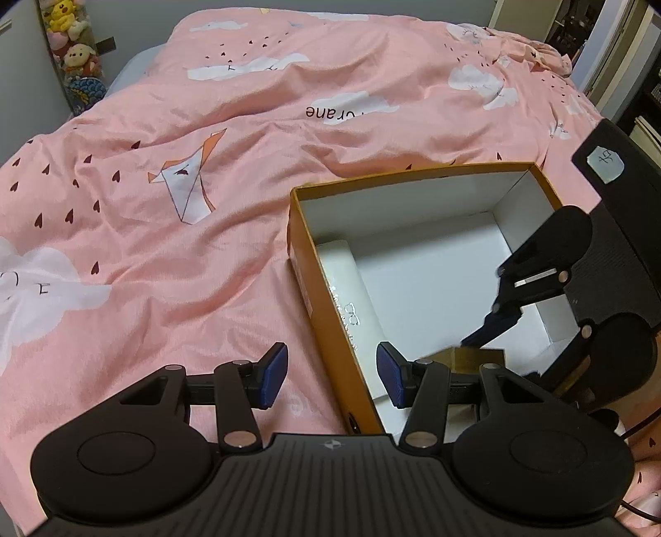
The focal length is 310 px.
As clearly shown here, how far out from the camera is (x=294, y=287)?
0.292m

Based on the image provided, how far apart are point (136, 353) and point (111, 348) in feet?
0.080

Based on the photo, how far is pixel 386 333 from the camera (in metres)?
0.302

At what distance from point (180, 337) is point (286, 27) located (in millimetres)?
748

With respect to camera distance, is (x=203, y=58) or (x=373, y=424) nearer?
(x=373, y=424)

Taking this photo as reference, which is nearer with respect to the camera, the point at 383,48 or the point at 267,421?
the point at 267,421

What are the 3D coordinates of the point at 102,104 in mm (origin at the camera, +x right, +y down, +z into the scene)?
(-322, -242, 288)

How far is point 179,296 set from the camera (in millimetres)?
256

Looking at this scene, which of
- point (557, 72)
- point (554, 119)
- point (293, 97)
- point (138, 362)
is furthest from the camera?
point (557, 72)

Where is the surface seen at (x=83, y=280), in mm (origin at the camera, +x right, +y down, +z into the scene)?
(-242, 3, 228)

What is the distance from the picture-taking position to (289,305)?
280mm

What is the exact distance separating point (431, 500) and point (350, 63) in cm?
54.4

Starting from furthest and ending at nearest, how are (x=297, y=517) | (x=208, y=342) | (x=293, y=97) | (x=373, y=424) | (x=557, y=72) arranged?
(x=557, y=72)
(x=293, y=97)
(x=208, y=342)
(x=373, y=424)
(x=297, y=517)

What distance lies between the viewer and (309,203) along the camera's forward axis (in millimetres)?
234

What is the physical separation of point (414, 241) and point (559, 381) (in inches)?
9.35

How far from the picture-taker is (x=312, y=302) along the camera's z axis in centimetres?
24.7

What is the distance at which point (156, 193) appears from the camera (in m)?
0.278

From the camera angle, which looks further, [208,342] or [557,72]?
[557,72]

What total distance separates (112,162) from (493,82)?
0.765 m

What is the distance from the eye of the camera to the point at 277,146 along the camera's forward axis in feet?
1.141

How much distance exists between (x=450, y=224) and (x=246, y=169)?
0.254 m

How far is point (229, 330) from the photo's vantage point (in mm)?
244

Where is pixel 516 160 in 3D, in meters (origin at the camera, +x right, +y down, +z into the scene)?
(0.315, -0.202, 0.434)
